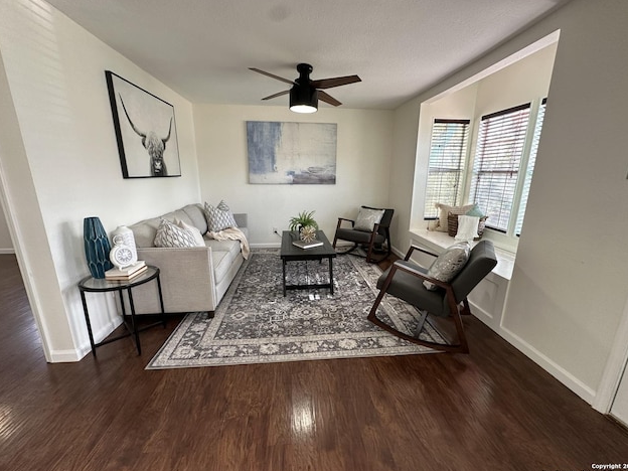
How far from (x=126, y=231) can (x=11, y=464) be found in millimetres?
1371

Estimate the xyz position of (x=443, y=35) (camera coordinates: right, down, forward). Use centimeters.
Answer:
(101, -156, 202)

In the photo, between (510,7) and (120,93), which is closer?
(510,7)

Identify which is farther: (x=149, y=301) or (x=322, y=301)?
(x=322, y=301)

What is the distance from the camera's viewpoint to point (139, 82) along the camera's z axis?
9.08 ft

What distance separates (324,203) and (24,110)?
3.68m

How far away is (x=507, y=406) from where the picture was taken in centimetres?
156

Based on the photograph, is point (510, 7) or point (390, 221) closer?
point (510, 7)

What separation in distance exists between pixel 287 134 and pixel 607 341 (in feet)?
14.0

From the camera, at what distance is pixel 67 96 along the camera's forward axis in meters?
1.88

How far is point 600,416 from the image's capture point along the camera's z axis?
4.86ft

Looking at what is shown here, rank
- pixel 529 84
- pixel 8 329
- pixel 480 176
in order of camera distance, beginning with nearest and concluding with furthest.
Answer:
pixel 8 329 < pixel 529 84 < pixel 480 176

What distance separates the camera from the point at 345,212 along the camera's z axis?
4.80 meters

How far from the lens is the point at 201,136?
431 centimetres

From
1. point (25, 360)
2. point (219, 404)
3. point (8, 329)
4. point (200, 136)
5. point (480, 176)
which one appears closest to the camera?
point (219, 404)

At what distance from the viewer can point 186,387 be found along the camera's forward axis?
1.68 meters

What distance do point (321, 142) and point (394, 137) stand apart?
4.19ft

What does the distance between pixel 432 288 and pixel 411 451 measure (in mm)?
1144

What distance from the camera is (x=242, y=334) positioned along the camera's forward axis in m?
2.21

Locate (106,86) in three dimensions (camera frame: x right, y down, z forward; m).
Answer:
(-1.80, -1.30, 2.28)

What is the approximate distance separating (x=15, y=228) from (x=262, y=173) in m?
3.13

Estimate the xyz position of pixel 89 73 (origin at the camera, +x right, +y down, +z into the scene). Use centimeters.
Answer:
(-179, -128, 208)

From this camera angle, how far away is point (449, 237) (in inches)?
142
